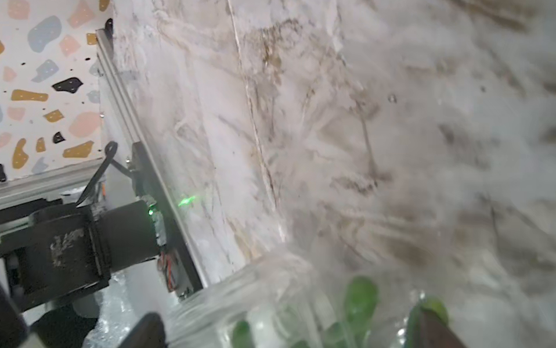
> How far is the surface at (208, 106) from me, looking through this camera?
About 297 millimeters
> What's the distance between the surface at (550, 149) and the surface at (357, 101)?
About 75 millimeters
> depth of the surface at (84, 181)
About 766 millimeters
> Find the distance between the surface at (429, 167) and the surface at (346, 86).
About 49 millimeters
> Which sits in front relative to the camera, the surface at (346, 86) or the surface at (31, 3)?
The surface at (346, 86)
> Is the surface at (429, 167) farther from the camera than the surface at (550, 149), or is it the other way around?
The surface at (429, 167)
> At what distance from the camera does the surface at (357, 101) appear?
About 166 millimeters
